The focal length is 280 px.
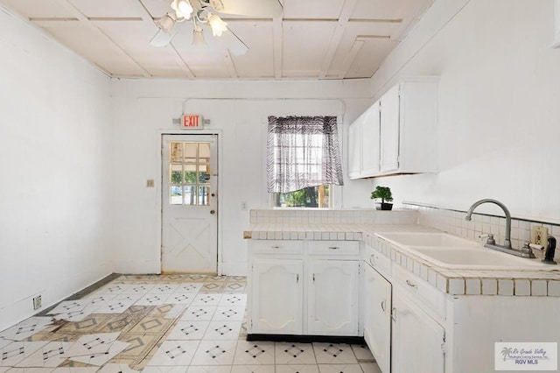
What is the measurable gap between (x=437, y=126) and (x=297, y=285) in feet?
5.52

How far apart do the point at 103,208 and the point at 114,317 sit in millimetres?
1669

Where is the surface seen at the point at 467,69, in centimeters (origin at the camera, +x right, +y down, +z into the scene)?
(127, -79, 192)

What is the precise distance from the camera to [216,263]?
3996 mm

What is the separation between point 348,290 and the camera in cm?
220

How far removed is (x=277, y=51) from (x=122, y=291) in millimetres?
3299

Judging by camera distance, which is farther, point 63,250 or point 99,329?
point 63,250

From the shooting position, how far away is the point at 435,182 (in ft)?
7.69

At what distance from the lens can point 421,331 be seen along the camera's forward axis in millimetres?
1317

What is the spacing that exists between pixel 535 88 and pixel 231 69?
3.11 metres

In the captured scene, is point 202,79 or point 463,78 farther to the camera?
point 202,79

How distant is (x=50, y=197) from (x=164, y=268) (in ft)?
5.52

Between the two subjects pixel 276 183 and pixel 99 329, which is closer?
pixel 99 329

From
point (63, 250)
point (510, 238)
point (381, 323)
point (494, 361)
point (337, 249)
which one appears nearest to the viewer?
point (494, 361)

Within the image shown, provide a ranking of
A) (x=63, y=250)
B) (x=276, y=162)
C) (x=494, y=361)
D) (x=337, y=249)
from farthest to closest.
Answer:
(x=276, y=162), (x=63, y=250), (x=337, y=249), (x=494, y=361)

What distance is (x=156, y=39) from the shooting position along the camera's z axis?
2.05m

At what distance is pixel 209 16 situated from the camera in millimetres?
1880

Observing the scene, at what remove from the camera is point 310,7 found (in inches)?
94.7

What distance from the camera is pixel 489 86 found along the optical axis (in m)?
1.72

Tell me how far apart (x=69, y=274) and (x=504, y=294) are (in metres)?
3.86

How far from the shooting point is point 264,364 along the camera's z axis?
202 cm

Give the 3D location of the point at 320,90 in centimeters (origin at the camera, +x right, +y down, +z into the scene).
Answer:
(57, -135, 401)

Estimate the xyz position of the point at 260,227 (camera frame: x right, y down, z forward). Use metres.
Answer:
(-0.17, 0.35, 2.41)
